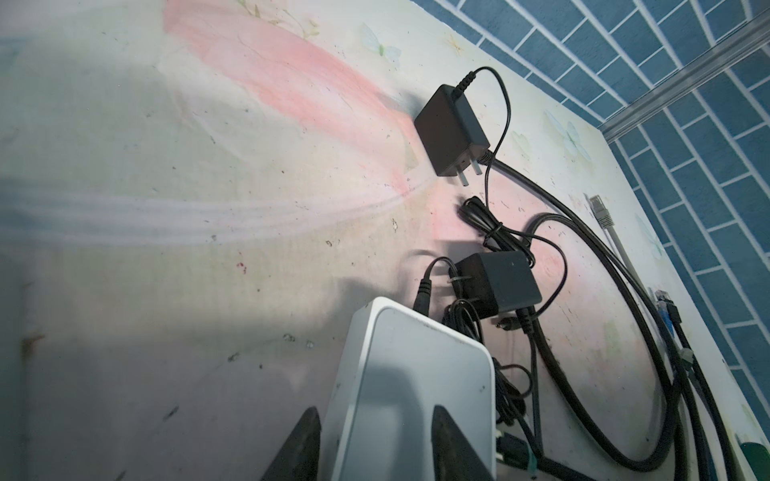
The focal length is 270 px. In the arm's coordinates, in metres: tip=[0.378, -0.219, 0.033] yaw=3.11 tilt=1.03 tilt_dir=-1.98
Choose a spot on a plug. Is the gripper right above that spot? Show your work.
Plug: pixel (447, 126)
Spot straight below the gripper: (372, 419)
Offset right in the image ≈ 0.063 m
Offset up in the image ≈ 0.175 m
Image right, in the arm's axes = (cos(yaw), sin(yaw)) = (cos(3.11), sin(3.11)) = (-1.000, 0.032)
Image up, in the arm's axes = (-sin(yaw), cos(yaw)) = (-0.032, -1.000)
Move = offset right * image right + offset up * image up = 0.063 * (-1.000, 0.032) + 0.175 * (-0.032, -1.000) = (-0.069, -0.173) m
Target = tip + move = (0.378, -0.219) + (-0.069, -0.173) = (0.309, -0.392) m
Length of the move = sqrt((-0.069)^2 + (-0.173)^2) = 0.186 m
Lined up (within 0.02 m)? 0.186 >= 0.02, so no
